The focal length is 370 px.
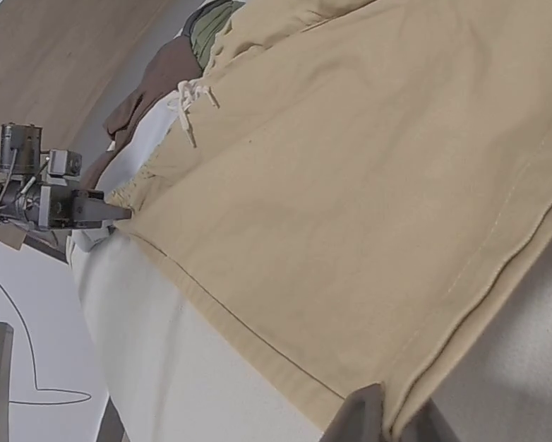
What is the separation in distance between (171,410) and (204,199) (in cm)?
15.2

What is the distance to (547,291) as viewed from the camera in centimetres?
9.4

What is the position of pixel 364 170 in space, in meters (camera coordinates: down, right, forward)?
(-0.024, 0.041, 0.168)

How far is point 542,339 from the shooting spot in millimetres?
90

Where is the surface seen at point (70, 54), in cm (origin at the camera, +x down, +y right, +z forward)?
(-44.2, -59.7, 94.9)

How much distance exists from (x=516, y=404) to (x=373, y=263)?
2.82 inches

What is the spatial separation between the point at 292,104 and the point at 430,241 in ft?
0.520

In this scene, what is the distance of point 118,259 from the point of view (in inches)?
19.02

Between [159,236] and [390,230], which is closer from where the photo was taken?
[390,230]

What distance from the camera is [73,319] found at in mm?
1085

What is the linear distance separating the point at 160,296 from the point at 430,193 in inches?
10.48

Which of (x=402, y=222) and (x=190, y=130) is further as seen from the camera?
(x=190, y=130)

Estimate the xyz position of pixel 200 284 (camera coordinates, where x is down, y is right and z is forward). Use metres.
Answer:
(0.040, -0.049, 0.240)

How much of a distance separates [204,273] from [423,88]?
171 mm

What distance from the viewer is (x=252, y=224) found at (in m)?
0.220

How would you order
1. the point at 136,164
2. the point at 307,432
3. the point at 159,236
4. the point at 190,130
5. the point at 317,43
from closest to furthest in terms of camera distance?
the point at 307,432
the point at 317,43
the point at 159,236
the point at 190,130
the point at 136,164

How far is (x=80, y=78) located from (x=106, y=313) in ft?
2.633

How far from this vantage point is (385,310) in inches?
4.79

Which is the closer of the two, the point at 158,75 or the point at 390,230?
the point at 390,230

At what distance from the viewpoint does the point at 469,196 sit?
0.371 ft

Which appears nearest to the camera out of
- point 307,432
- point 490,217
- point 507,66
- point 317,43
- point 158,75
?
point 490,217

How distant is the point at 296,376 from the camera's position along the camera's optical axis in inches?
5.54

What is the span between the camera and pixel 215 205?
0.267 metres
